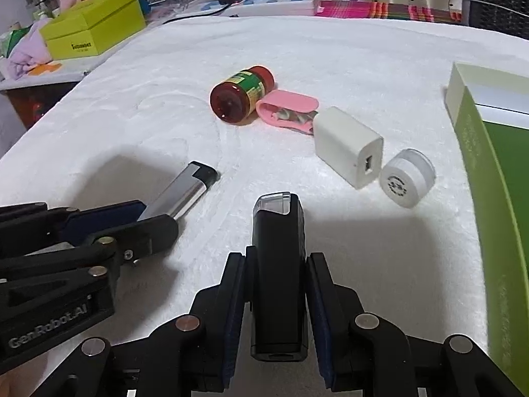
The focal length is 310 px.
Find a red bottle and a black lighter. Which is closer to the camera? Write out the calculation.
Red bottle: at (242, 94), depth ≈ 20.7 cm
Black lighter: at (278, 275), depth ≈ 10.8 cm
Comparison: 10.8 < 20.7
Closer to the camera: black lighter
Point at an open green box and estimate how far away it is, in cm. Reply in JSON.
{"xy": [503, 230], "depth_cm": 10.8}
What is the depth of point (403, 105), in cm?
22.0
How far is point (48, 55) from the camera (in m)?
0.600
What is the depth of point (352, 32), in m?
0.320
